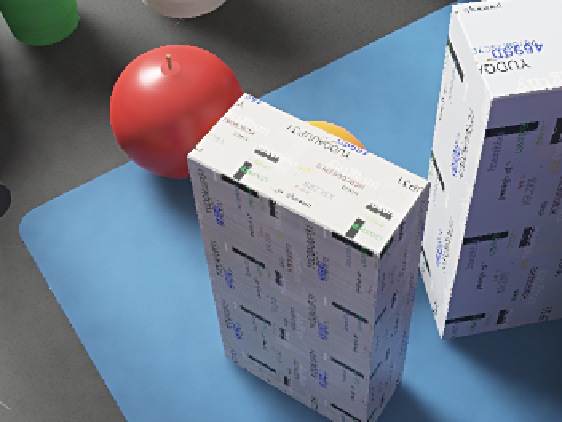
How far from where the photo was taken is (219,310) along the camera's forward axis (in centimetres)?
46.3

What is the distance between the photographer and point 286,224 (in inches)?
14.10

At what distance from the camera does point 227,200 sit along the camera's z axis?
372 mm

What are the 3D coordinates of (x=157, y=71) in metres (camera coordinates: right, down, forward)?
(-0.071, -0.081, 0.533)

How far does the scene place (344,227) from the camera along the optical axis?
13.46 inches

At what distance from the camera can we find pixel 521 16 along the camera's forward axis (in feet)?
1.224

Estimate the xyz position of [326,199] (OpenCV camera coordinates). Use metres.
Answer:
(0.017, -0.005, 0.350)

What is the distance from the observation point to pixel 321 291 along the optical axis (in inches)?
15.06

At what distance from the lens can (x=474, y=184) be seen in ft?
1.285

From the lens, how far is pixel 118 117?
21.23 inches
